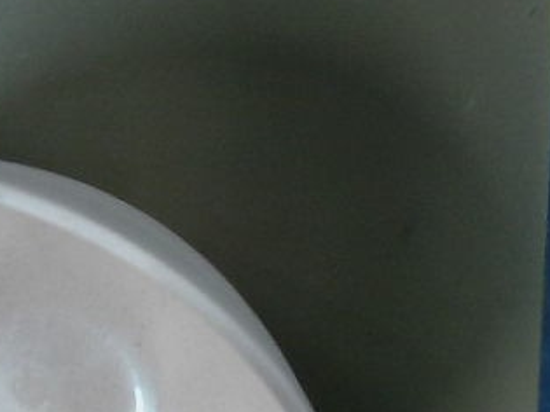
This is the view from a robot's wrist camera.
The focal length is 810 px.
1. Would the spot at pixel (109, 318) be more than 8.3 cm from the camera in this shot? Return JSON.
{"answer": true}
2. How far into the scene is the spot at pixel (271, 191), counting from the camera, in centimetres? Return JSON.
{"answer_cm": 18.0}
3. Estimate depth: the spot at pixel (526, 75). (Unit: centimetres) Return JSON.
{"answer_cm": 17.1}
